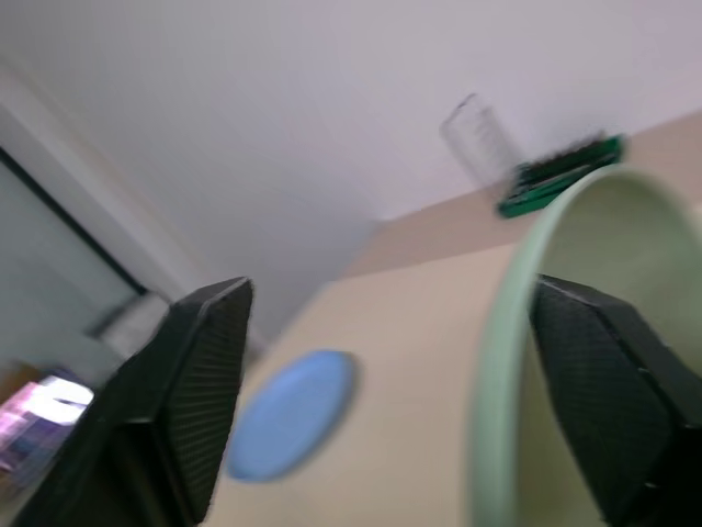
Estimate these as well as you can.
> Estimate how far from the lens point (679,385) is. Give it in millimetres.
~60 mm
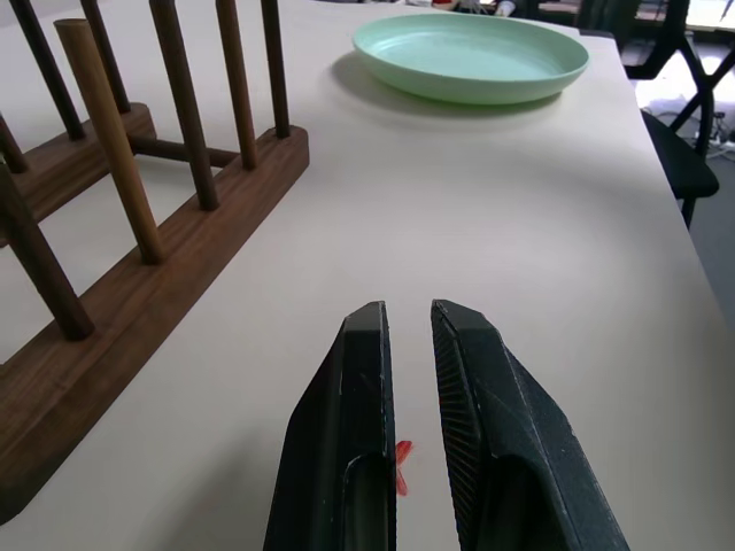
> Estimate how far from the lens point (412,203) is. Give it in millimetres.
~240 mm
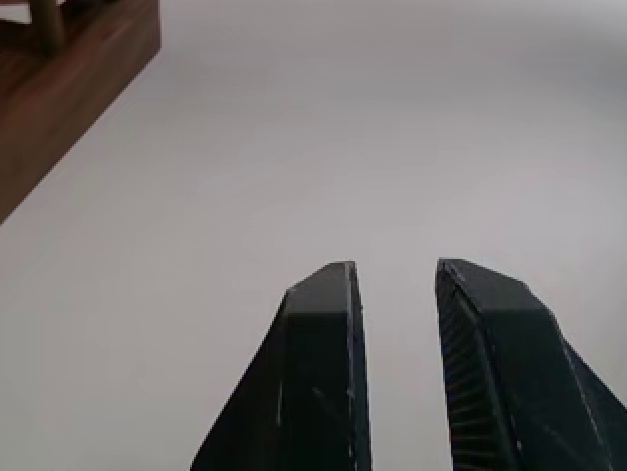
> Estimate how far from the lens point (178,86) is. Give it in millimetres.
~245 mm
